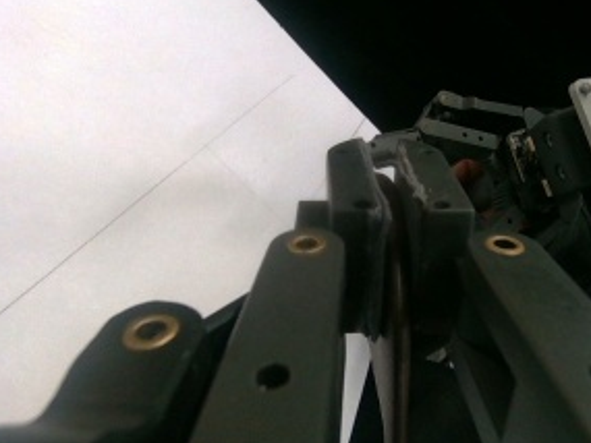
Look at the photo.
Pixel [366, 435] — depth?
Answer:
0.305 m
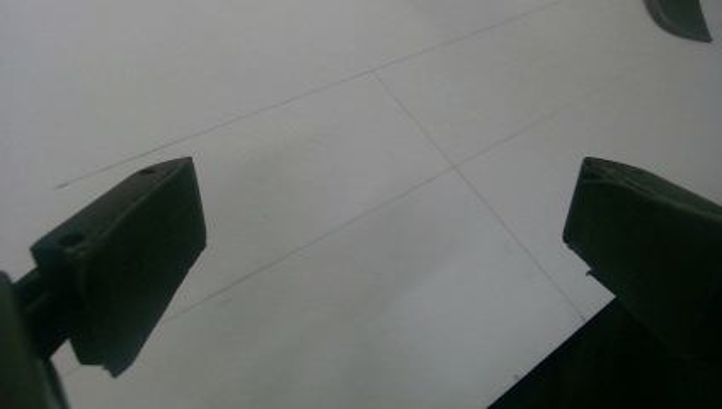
Pixel [590, 297] — depth?
Answer:
0.196 m
